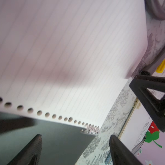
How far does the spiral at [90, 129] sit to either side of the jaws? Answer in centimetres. Approximately 2.4 centimetres to the right.
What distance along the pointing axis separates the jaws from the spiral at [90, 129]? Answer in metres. That'd be 0.057 metres.
